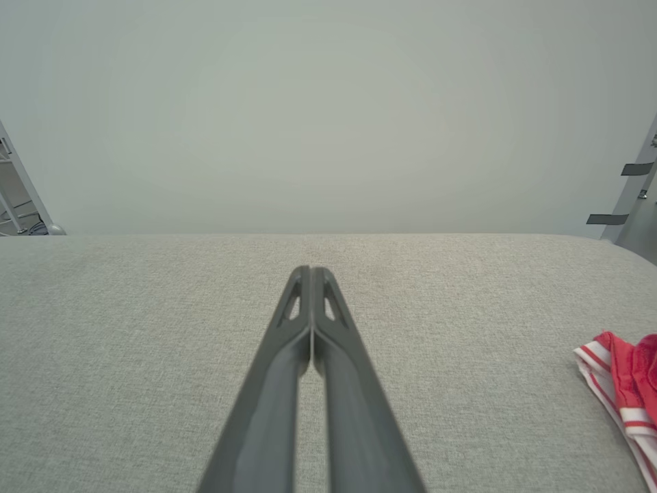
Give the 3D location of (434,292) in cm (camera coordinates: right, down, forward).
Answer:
(10.2, 4.5, 33.4)

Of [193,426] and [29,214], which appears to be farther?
[29,214]

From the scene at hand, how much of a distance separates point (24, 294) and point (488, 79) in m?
0.668

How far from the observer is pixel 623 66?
485mm

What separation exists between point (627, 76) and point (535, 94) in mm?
122

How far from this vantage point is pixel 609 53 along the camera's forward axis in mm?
478

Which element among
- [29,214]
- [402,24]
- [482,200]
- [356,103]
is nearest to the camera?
[402,24]

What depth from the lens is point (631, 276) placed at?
14.59 inches

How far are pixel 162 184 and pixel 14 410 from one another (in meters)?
0.515

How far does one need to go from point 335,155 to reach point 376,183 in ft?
0.298

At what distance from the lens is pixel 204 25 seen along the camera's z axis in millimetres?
498

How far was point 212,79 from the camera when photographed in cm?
54.2

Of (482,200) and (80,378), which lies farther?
(482,200)

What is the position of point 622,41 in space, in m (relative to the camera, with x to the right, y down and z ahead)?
(0.402, -0.280, 0.468)

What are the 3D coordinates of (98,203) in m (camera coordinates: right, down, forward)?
(-0.513, -0.096, 0.704)

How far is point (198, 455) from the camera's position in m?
0.204

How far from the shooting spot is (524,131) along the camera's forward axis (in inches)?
21.53

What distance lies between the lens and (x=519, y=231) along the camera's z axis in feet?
2.112

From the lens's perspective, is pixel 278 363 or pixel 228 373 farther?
pixel 228 373

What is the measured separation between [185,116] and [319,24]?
27.7 centimetres

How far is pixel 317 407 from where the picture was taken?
0.760 feet

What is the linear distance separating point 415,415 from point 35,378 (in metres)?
0.295

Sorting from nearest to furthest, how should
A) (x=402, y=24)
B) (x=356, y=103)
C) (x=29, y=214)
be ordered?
(x=402, y=24)
(x=356, y=103)
(x=29, y=214)
